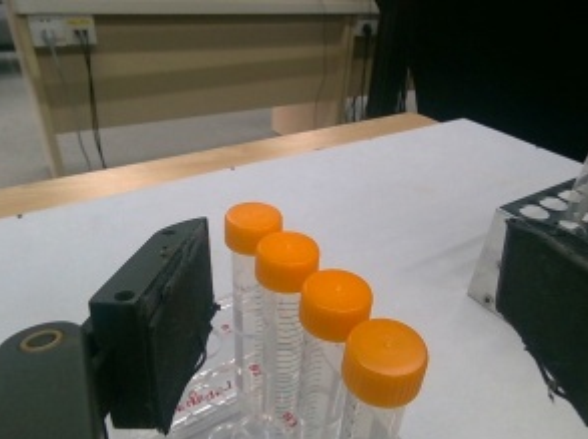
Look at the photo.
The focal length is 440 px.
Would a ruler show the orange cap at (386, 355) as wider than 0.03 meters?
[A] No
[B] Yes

A

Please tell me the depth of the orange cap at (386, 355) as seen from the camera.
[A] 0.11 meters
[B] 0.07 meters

A

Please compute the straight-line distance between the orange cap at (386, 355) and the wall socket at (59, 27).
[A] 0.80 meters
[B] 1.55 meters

B

